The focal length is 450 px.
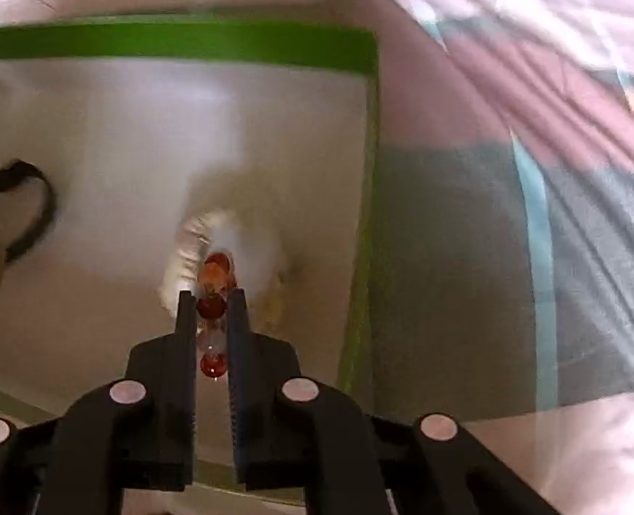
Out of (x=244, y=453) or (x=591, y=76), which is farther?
(x=591, y=76)

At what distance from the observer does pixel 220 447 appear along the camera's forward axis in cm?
20.5

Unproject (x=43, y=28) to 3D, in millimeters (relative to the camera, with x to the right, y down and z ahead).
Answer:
(-151, -128, 194)

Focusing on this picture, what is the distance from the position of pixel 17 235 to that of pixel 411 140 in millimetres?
249

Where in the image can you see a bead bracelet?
[214,281]

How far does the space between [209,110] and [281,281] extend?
0.120 m

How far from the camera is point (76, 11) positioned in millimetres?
285

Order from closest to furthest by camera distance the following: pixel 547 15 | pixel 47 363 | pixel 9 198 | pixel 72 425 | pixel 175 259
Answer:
pixel 72 425, pixel 175 259, pixel 47 363, pixel 9 198, pixel 547 15

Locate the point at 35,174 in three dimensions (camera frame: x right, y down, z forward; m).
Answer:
(-0.173, -0.048, 0.235)

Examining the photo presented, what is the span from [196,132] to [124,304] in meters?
0.111

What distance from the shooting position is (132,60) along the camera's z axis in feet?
0.731

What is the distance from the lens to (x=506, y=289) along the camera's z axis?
238 millimetres

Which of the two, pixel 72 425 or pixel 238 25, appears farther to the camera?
pixel 238 25

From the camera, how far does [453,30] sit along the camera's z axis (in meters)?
0.266

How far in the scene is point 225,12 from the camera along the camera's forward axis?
284 millimetres

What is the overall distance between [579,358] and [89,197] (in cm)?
30.9

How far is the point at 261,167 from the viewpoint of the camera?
0.249 meters

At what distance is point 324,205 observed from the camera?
9.64 inches
